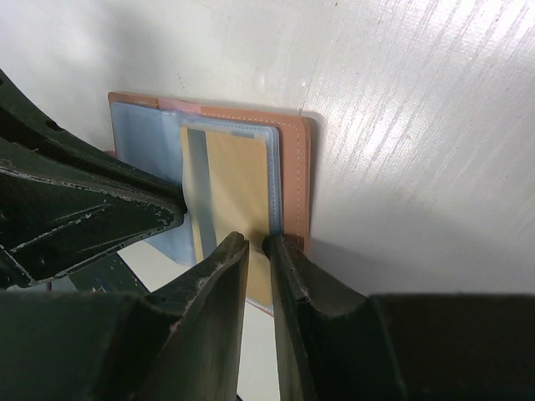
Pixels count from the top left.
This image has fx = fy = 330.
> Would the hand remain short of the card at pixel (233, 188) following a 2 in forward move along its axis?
No
